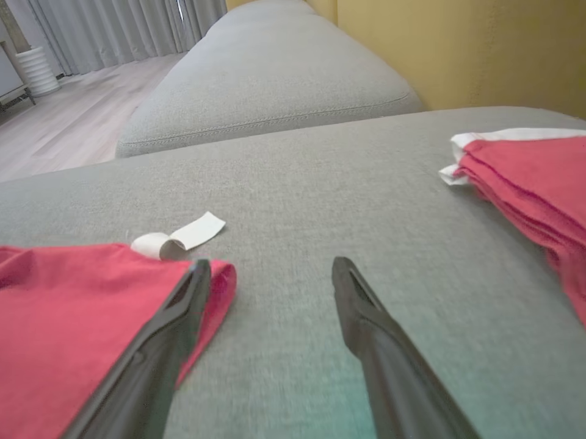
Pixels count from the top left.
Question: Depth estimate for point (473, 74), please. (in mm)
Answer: around 455 mm

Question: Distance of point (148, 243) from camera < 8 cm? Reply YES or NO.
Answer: NO

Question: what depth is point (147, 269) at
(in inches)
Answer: around 6.5 in

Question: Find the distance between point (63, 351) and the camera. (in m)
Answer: around 0.123 m

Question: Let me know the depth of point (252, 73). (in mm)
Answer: around 586 mm

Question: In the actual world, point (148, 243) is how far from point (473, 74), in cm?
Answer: around 49.4 cm

